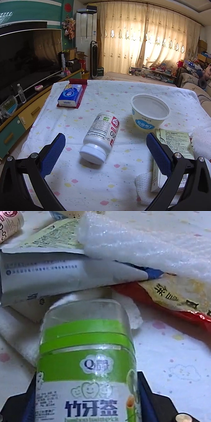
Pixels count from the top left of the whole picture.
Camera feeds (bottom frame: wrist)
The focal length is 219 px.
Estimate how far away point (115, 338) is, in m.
0.10
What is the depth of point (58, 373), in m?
0.09
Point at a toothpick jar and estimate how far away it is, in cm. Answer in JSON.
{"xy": [87, 375], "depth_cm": 8.5}
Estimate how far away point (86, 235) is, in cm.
12.6
